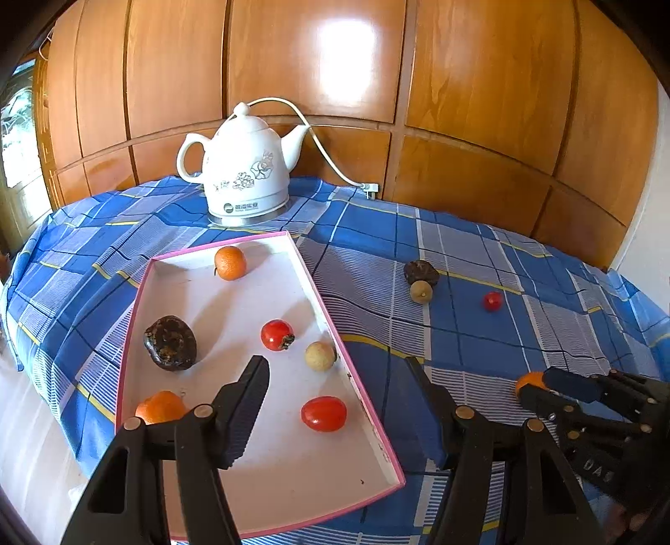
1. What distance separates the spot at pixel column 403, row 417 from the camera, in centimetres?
Approx. 17.8 cm.
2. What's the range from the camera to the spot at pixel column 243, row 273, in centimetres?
Approx. 28.0 cm.
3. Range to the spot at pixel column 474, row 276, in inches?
Approx. 13.2 in.
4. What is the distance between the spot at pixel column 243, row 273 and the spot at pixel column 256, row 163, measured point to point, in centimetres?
Approx. 17.8 cm.
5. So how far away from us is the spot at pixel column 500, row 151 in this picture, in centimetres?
Approx. 39.1 cm.
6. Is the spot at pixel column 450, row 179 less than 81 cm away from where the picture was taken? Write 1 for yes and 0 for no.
1
